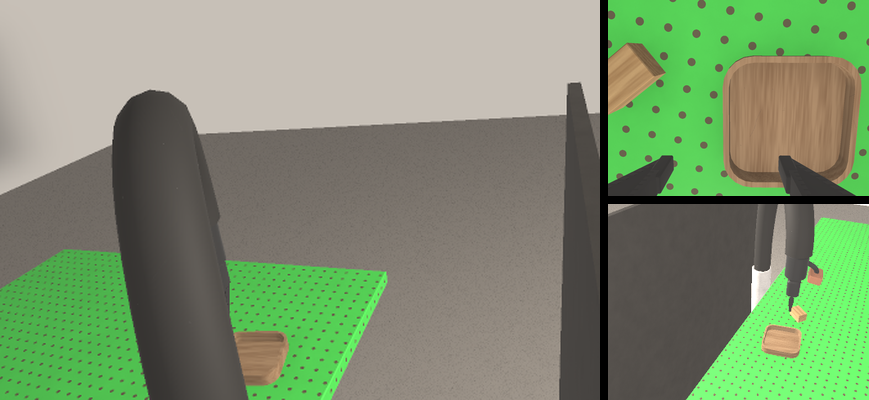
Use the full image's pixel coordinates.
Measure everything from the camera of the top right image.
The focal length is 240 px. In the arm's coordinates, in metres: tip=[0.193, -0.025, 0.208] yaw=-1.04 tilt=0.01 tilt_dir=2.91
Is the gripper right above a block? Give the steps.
Block: at (630, 75)
Spot straight below the gripper: (733, 106)
Error right in the picture ~ -0.083 m
Error up in the picture ~ 0.034 m
Picture right, in the arm's axes = (cos(yaw), sin(yaw)) = (cos(-1.04), sin(-1.04)) = (0.506, -0.862)
Picture up, in the arm's axes = (-sin(yaw), cos(yaw)) = (0.862, 0.506)
Move = error right * picture right + error up * picture up = -0.083 * (0.506, -0.862) + 0.034 * (0.862, 0.506) = (-0.013, 0.089) m
Goal = tip + move = (0.193, -0.025) + (-0.013, 0.089) = (0.180, 0.064) m
Distance to move = sqrt((-0.013)**2 + 0.089**2) = 0.090 m
Lined up (within 0.02 m)? 0.090 >= 0.02, so no
